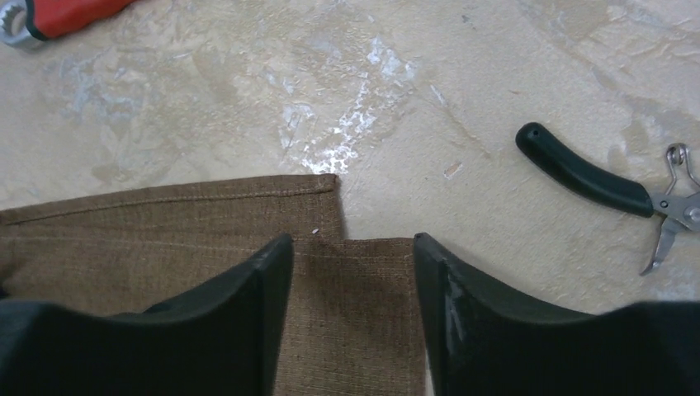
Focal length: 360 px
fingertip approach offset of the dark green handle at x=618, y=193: 10 millimetres
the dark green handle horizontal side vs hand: right
